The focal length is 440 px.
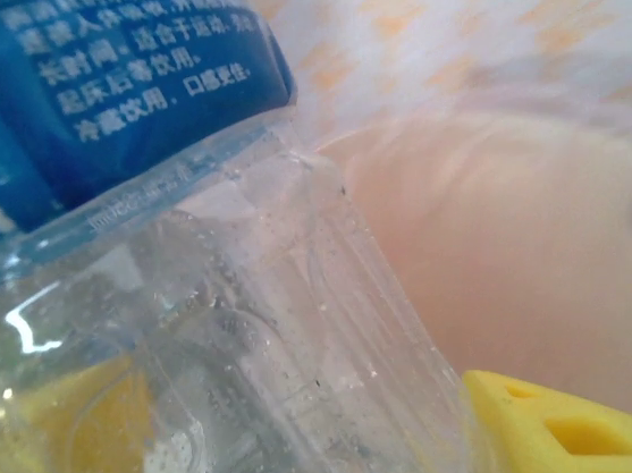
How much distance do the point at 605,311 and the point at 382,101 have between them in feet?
0.901

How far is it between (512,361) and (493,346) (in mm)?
19

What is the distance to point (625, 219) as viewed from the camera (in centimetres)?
30.0

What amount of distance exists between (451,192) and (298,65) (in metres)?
0.231

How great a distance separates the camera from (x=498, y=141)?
0.330 meters

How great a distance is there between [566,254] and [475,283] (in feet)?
0.256

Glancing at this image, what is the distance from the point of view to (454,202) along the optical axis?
1.193ft

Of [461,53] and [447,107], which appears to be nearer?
[461,53]

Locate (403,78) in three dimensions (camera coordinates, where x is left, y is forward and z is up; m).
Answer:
(-0.086, 0.435, 0.156)

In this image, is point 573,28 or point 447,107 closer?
point 573,28

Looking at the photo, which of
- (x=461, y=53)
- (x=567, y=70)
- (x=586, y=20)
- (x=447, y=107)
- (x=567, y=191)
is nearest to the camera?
(x=567, y=191)

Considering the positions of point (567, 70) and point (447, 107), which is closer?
point (567, 70)

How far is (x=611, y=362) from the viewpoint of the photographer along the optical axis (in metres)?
0.322

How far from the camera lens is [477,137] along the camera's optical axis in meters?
0.335

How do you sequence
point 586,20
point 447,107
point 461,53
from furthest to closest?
point 447,107, point 461,53, point 586,20

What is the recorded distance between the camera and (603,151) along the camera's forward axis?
296 millimetres

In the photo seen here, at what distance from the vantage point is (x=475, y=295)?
1.294 feet

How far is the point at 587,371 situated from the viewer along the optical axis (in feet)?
1.107

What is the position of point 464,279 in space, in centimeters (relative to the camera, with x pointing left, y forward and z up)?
(-13.1, 39.4, -3.8)

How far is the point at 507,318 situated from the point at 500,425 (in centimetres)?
33.9

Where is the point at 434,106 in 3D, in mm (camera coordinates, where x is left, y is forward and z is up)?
(-116, 437, 129)

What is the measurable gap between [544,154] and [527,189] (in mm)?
29

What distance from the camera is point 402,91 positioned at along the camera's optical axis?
44.3cm
